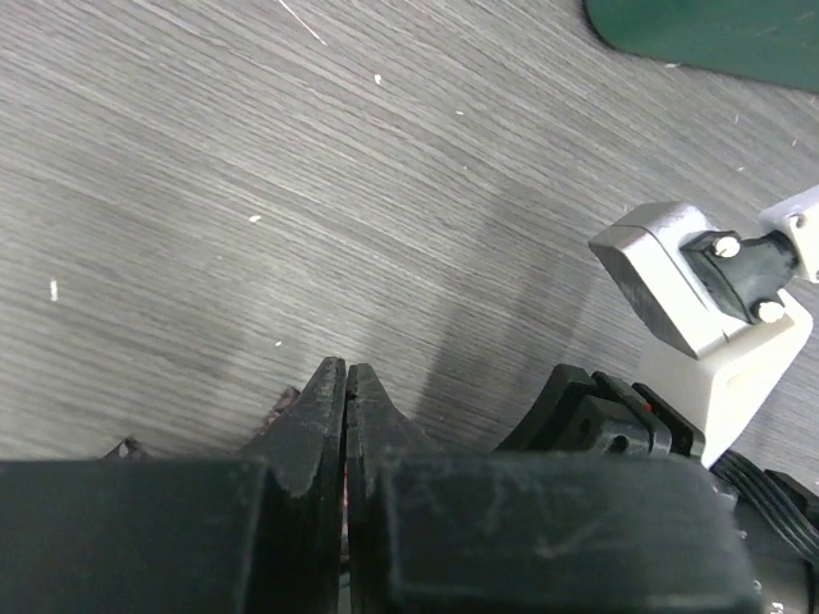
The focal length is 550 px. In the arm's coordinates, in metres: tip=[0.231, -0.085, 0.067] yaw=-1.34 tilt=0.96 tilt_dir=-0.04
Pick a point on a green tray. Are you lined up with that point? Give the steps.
Green tray: at (814, 45)
Where the gripper would land if it went straight down: (291, 364)
Gap right in the picture ≈ 0.203 m
Gap up in the picture ≈ 0.128 m
Picture right, in the arm's axes = (cos(yaw), sin(yaw)) = (cos(-1.34), sin(-1.34)) = (0.229, -0.973)
Picture up, in the arm's axes = (-sin(yaw), cos(yaw)) = (0.973, 0.229)
Move = gap right × picture right + gap up × picture up = 0.203 × (0.229, -0.973) + 0.128 × (0.973, 0.229) = (0.171, -0.168) m
New position = tip + move = (0.231, -0.085) + (0.171, -0.168) = (0.402, -0.253) m
Distance to move = √(0.171² + (-0.168)²) = 0.240 m
Lined up (within 0.02 m)? 0.240 ≥ 0.02, so no
